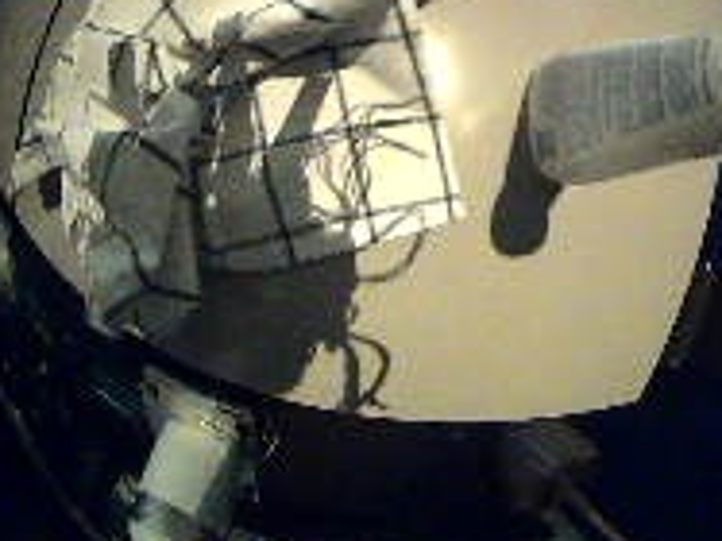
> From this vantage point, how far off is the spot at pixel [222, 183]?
Roughly 7.2 inches
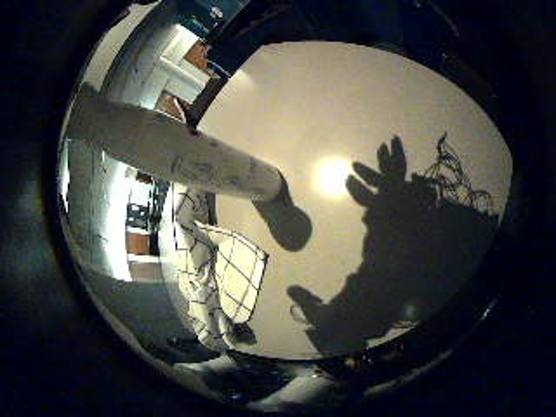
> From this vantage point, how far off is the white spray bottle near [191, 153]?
Roughly 3.3 inches
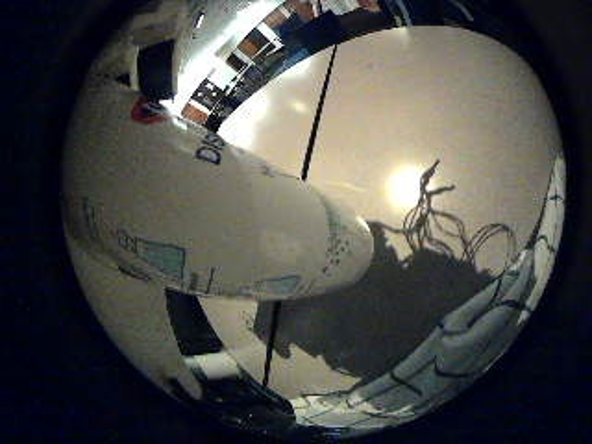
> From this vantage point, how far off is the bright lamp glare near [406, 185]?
Roughly 4.4 inches
